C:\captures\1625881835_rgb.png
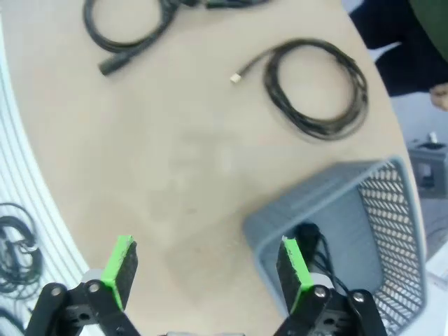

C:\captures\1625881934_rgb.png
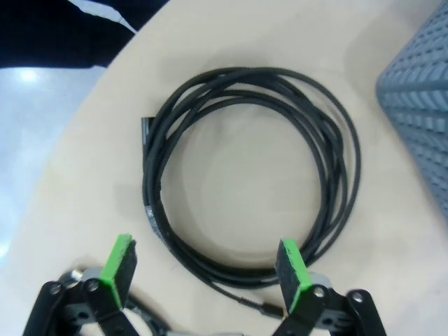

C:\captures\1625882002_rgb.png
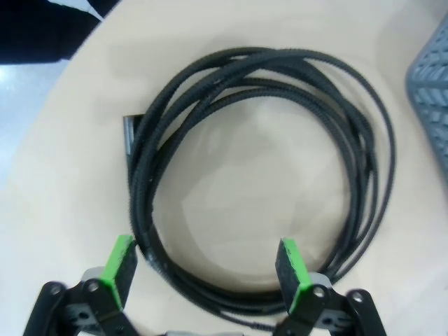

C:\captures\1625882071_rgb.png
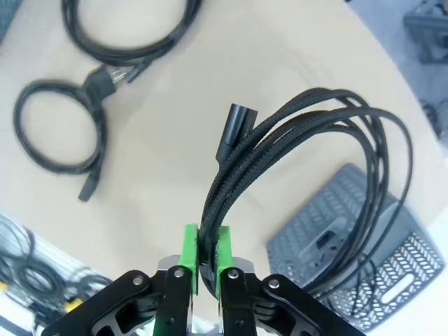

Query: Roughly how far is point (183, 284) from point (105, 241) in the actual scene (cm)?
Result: Approx. 35.6 cm.
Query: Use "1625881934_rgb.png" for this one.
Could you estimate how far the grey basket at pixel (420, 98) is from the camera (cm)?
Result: Approx. 10.6 cm.
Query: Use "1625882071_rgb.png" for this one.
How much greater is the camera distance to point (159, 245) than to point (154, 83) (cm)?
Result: Approx. 11.5 cm.
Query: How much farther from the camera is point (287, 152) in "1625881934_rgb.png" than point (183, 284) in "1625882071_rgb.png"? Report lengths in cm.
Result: 8.8 cm.
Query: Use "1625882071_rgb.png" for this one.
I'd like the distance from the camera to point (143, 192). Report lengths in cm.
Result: Approx. 35.0 cm.
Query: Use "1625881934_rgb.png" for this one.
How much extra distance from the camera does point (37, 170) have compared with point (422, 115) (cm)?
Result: Approx. 107.3 cm.
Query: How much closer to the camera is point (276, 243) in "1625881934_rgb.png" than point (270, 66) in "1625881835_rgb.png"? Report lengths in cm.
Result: 14.8 cm.
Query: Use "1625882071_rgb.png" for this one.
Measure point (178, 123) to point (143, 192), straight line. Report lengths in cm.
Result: Approx. 11.3 cm.
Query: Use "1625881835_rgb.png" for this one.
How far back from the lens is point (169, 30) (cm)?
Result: Approx. 33.5 cm.
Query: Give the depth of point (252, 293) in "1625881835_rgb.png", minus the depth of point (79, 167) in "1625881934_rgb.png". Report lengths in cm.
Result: 18.4 cm.
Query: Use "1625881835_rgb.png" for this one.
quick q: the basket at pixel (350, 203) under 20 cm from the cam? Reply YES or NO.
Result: NO.
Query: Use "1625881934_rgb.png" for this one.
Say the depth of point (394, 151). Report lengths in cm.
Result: Approx. 17.2 cm.
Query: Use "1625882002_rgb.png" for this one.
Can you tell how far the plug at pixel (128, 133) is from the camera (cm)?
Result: Approx. 12.3 cm.
